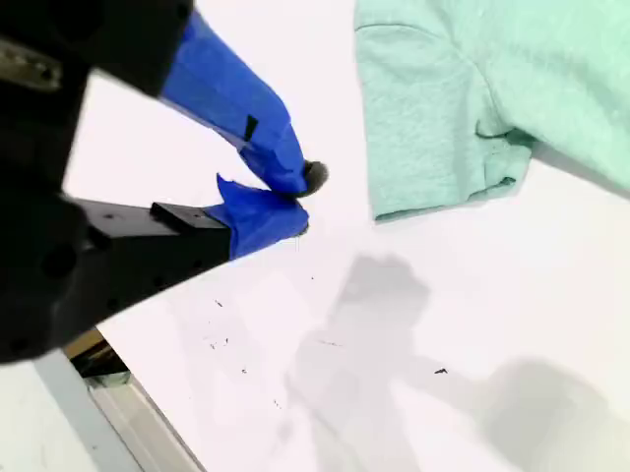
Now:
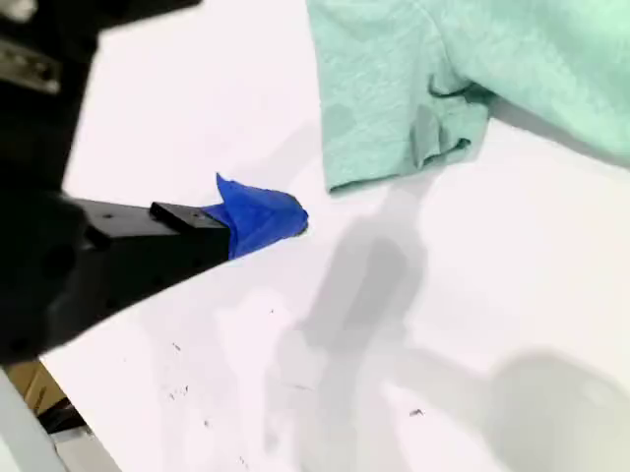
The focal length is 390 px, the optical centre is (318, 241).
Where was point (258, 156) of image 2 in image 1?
[305, 117]
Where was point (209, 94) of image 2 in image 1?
[255, 54]
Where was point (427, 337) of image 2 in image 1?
[460, 290]
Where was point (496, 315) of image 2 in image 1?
[526, 271]
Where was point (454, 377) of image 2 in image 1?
[482, 324]
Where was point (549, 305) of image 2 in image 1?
[575, 264]
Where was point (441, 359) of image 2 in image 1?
[472, 309]
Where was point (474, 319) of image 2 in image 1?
[506, 274]
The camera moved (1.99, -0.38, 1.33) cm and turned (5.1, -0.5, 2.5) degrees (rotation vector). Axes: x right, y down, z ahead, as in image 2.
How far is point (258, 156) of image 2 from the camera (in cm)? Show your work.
Same point in image 1: (305, 117)
Lens distortion: small
Corrected for the turn = (305, 117) rotated by (-5.1, 0.5, -2.5) degrees = (304, 155)
Disparity in x = 304 - 258 = 46 px
Pixels from centre = 304 - 318 = -14 px
Depth = (focal length · move right - pixels from centre · move ahead) / disparity = (390 · 1.99 - (-14) · 1.33) / 46 = (776.1 - (-18.62)) / 46 = 794.72 / 46 = 17.3 cm
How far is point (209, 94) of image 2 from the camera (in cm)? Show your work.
Same point in image 1: (255, 54)
Lens distortion: small
Corrected for the turn = (255, 54) rotated by (-5.1, 0.5, -2.5) degrees = (254, 98)
Disparity in x = 254 - 209 = 45 px
Pixels from centre = 254 - 318 = -64 px
Depth = (focal length · move right - pixels from centre · move ahead) / disparity = (390 · 1.99 - (-64) · 1.33) / 45 = (776.1 - (-85.12)) / 45 = 861.22 / 45 = 19.1 cm
